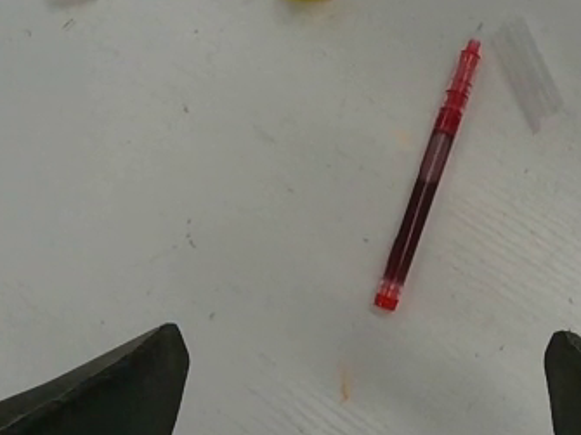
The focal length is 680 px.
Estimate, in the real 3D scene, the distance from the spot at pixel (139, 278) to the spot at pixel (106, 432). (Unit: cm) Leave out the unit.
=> 18.9
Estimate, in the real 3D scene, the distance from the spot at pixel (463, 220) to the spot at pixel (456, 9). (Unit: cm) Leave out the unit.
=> 8.9
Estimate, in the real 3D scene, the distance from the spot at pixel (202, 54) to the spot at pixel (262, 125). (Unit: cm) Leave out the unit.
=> 4.2
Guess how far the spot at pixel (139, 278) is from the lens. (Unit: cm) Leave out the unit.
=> 30.0
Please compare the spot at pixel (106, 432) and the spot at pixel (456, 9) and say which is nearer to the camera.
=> spot at pixel (106, 432)
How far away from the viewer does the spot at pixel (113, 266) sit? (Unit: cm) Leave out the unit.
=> 30.4
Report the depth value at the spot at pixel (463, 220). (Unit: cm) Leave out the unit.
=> 27.3
